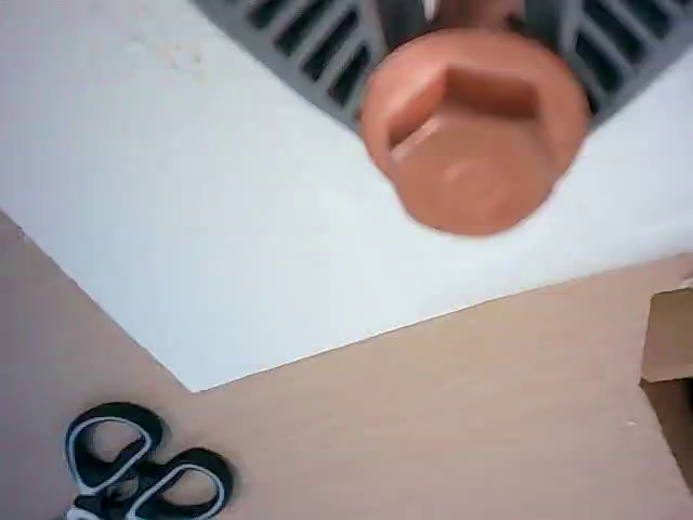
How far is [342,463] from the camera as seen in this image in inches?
10.80

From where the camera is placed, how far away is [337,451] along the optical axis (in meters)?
0.274

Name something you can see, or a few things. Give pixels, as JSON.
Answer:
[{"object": "copper-coloured bolt", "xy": [471, 124]}]
